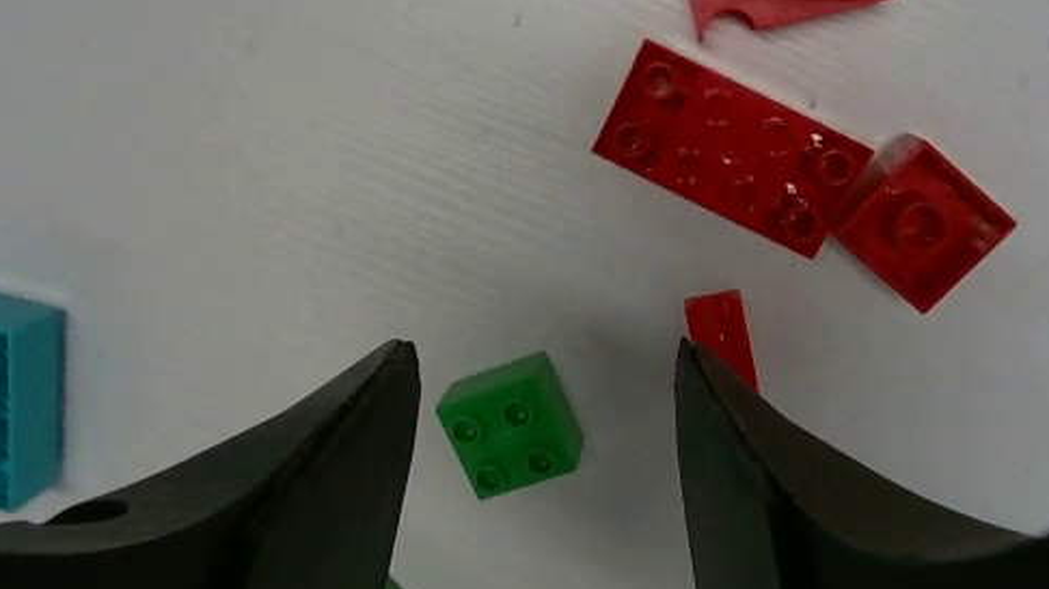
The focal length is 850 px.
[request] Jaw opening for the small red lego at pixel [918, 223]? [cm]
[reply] Roughly 3.5 centimeters
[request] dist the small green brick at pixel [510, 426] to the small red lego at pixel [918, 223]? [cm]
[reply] Roughly 12.0 centimeters
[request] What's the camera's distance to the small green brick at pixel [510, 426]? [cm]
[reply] Roughly 23.6 centimeters
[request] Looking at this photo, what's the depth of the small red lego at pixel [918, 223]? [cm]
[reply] Roughly 20.9 centimeters
